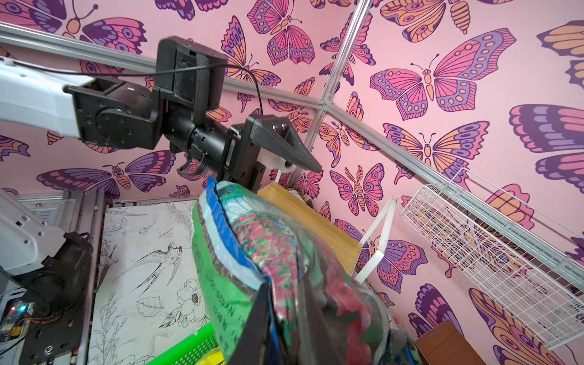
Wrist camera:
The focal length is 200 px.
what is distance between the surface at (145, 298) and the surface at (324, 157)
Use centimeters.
72.4

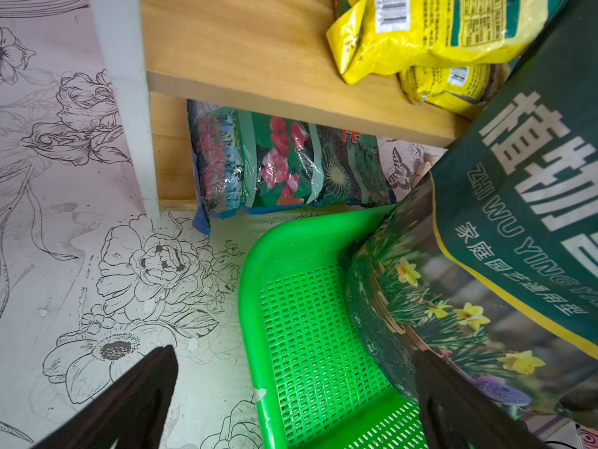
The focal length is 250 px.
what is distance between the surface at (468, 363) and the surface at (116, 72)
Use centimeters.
27.2

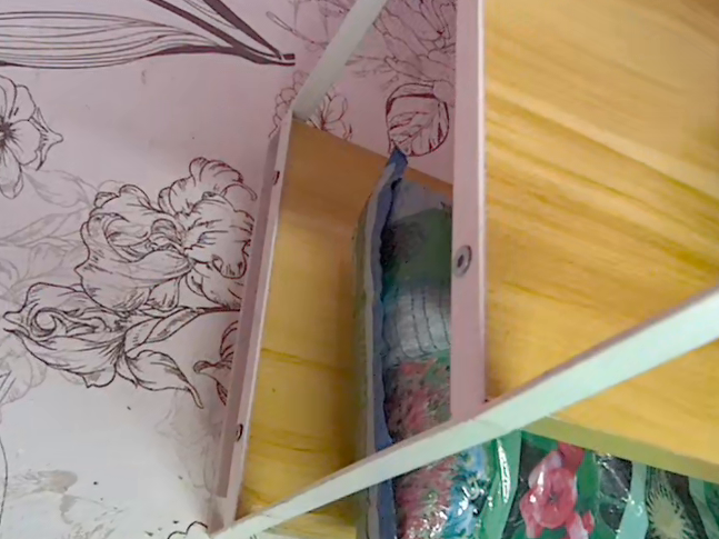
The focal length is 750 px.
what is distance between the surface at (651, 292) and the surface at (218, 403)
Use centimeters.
21.8

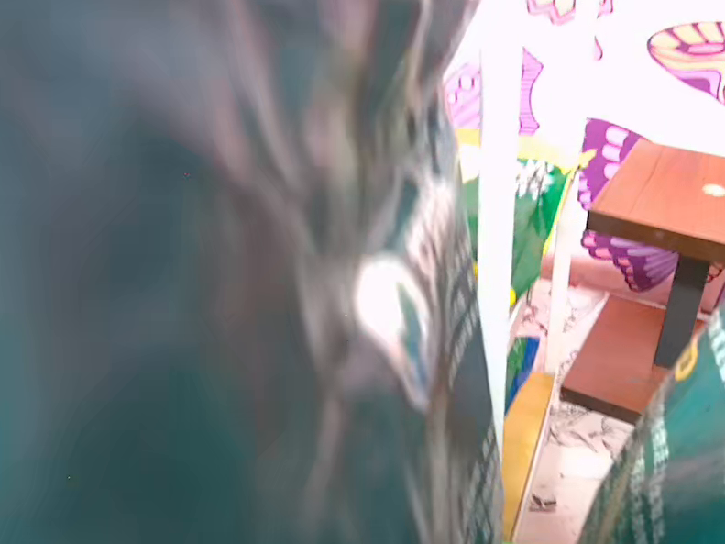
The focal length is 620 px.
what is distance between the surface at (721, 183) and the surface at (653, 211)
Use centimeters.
8.0

